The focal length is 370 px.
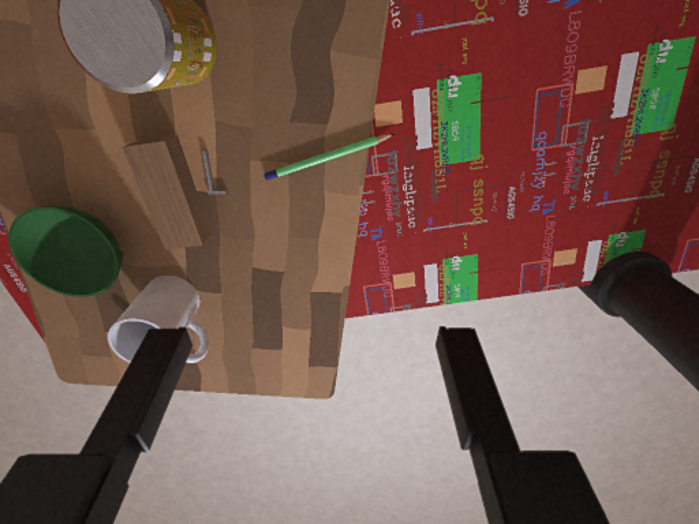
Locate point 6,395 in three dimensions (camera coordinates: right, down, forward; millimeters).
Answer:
(-1712, 664, 1834)

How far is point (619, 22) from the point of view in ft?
1.123

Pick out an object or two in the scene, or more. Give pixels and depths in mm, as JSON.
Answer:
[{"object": "hex key", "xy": [210, 178], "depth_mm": 397}, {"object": "bowl", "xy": [66, 250], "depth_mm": 434}, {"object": "can", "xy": [138, 42], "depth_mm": 247}, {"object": "block", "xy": [168, 191], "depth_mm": 376}, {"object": "pen", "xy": [326, 156], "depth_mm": 386}, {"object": "mug", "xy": [160, 311], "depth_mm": 402}]

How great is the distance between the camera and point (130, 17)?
0.786 feet

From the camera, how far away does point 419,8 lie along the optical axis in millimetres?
333

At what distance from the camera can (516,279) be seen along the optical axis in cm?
47.5

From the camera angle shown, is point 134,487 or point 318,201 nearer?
point 318,201

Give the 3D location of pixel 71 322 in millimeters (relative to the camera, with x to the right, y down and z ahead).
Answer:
(-370, 81, 490)

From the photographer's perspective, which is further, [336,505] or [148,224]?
[336,505]

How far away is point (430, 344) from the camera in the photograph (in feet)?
5.734

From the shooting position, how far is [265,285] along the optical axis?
47.0 centimetres

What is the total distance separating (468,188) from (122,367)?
531 mm

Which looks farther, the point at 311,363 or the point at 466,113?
the point at 311,363

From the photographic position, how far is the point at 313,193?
41.3 cm

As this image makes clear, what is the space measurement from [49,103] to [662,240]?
2.296 feet

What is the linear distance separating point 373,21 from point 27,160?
382 millimetres

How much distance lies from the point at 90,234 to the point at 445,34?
0.436m

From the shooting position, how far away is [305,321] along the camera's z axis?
19.64 inches
